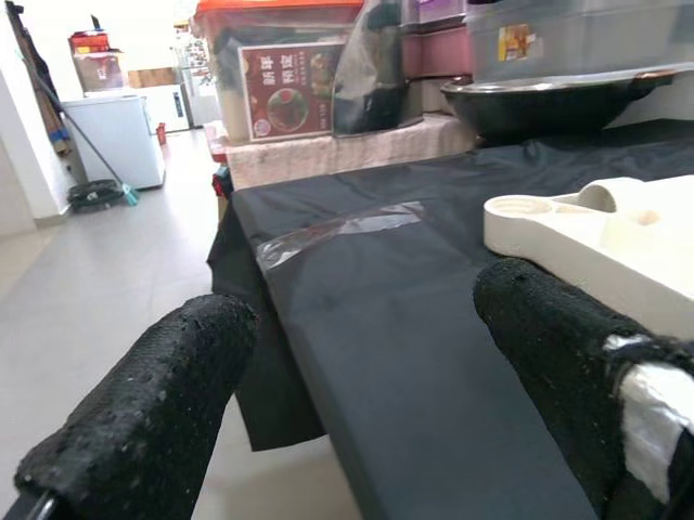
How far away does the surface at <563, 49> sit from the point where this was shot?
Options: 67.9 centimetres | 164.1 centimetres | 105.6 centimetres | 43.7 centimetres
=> 67.9 centimetres
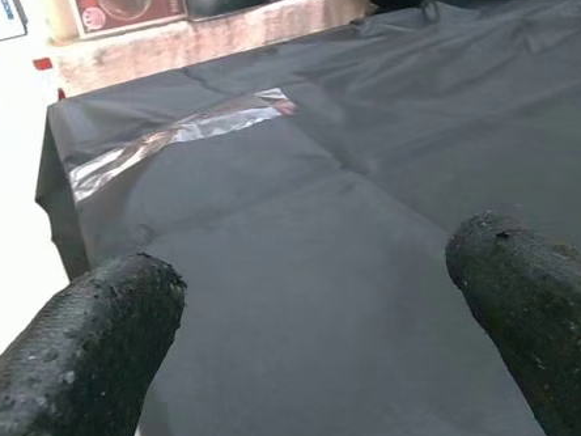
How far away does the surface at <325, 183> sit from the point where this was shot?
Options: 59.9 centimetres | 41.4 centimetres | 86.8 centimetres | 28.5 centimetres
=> 28.5 centimetres
